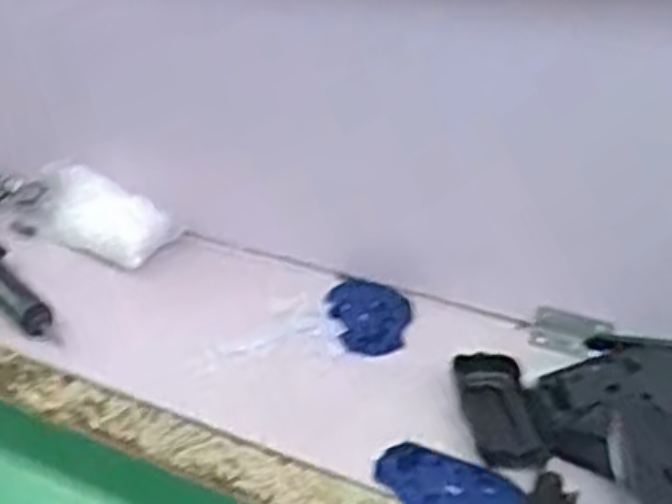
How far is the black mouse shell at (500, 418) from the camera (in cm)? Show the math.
Edge pixels: (477, 352), (518, 469)
Real size ≈ 9.2 cm
Size in the image = √((518 - 477)² + (469 - 352)²) = 124 px
Focal length ≈ 940 px
Distance = focal length × real size / size in the image = 940 × 9.2 / 124 = 69.7 cm
